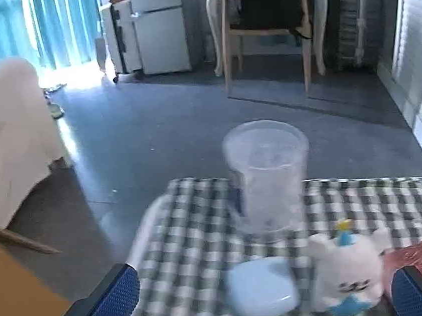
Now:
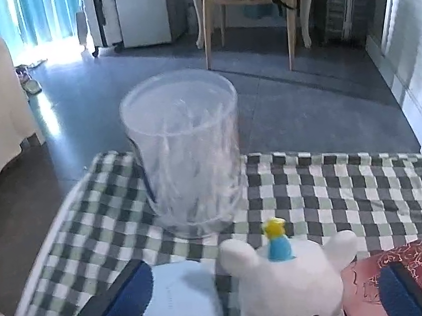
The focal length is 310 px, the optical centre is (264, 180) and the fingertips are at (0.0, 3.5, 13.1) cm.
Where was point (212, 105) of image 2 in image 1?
[287, 147]
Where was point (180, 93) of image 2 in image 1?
[260, 137]
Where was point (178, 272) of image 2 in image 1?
[265, 265]
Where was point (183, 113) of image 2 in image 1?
[267, 153]
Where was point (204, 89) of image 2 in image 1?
[279, 134]
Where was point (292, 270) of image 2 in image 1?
[354, 251]
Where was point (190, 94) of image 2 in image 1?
[268, 138]
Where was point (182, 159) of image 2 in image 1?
[263, 186]
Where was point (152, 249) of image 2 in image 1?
[238, 251]
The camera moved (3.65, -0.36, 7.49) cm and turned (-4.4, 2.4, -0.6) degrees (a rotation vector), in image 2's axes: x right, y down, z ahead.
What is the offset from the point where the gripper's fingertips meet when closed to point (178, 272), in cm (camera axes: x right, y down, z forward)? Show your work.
Match in image 1: (265, 265)
Lens distortion: too large to triangulate
Depth ≈ 15.5 cm
Right of the camera ≈ -4.5 cm
Down from the camera ≈ 4.9 cm
Offset = (right, down, depth) − fingertips = (-4.5, 4.9, 15.5) − (0.0, 3.5, 13.1) = (-4.5, 1.4, 2.4) cm
Between the fingers? no
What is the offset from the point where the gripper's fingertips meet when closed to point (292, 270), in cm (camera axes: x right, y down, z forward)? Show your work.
Match in image 1: (354, 251)
Lens distortion: too large to triangulate
Depth ≈ 11.1 cm
Right of the camera ≈ 1.0 cm
Down from the camera ≈ 3.4 cm
Offset = (right, down, depth) − fingertips = (1.0, 3.4, 11.1) − (0.0, 3.5, 13.1) = (1.0, -0.1, -2.0) cm
Between the fingers? yes
